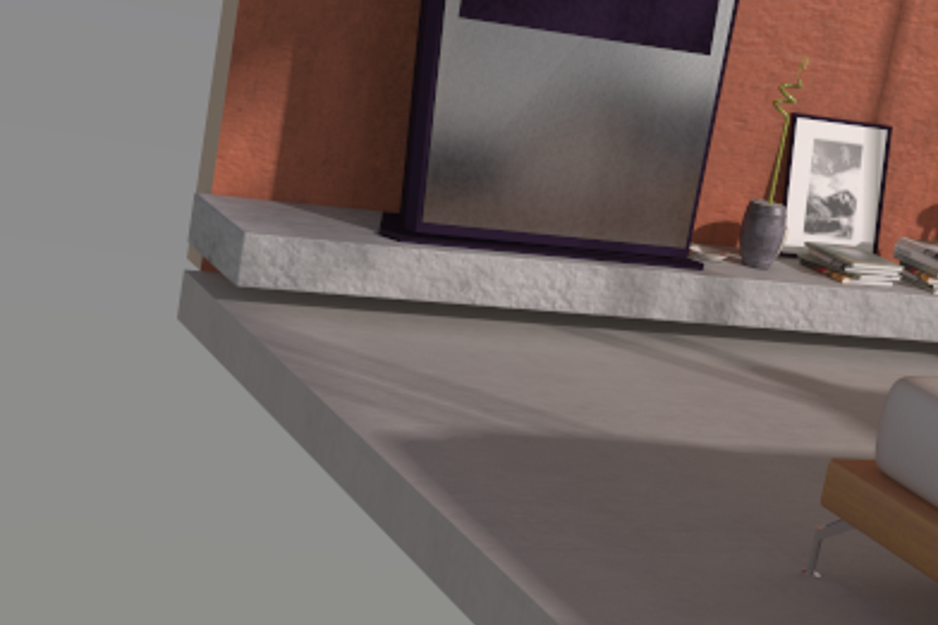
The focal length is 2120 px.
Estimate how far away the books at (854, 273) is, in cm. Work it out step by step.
Opposite edges: (801, 268), (898, 279)
Actual span ~ 37.3 cm
Span in pixels = sqrt((898 - 801)**2 + (279 - 268)**2) = 98 px
Distance = focal length * actual span / span in pixels = 2120 * 37.3 / 98 = 806.9 cm
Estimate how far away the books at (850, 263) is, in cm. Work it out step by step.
Opposite edges: (798, 254), (899, 275)
Actual span ~ 39.3 cm
Span in pixels = sqrt((899 - 798)**2 + (275 - 254)**2) = 103 px
Distance = focal length * actual span / span in pixels = 2120 * 39.3 / 103 = 808.9 cm
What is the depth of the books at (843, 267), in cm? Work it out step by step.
Opposite edges: (799, 262), (899, 275)
Actual span ~ 39.0 cm
Span in pixels = sqrt((899 - 799)**2 + (275 - 262)**2) = 101 px
Distance = focal length * actual span / span in pixels = 2120 * 39.0 / 101 = 818.6 cm
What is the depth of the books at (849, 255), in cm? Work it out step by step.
Opposite edges: (800, 249), (900, 271)
Actual span ~ 39.1 cm
Span in pixels = sqrt((900 - 800)**2 + (271 - 249)**2) = 102 px
Distance = focal length * actual span / span in pixels = 2120 * 39.1 / 102 = 812.7 cm
